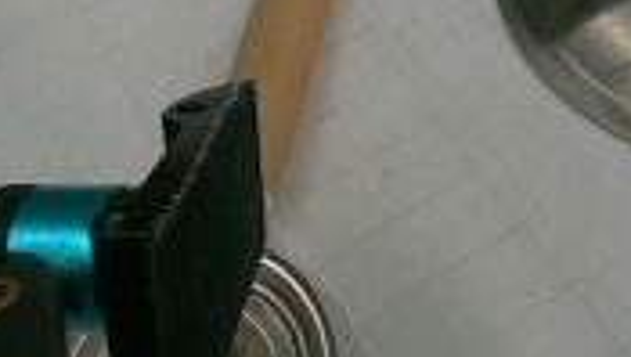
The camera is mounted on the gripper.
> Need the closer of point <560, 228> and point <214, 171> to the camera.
point <214, 171>
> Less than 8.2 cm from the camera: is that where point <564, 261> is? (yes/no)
no
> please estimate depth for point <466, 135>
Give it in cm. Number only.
21.5
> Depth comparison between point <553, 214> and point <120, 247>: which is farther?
point <553, 214>
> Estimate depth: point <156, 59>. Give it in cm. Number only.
24.3
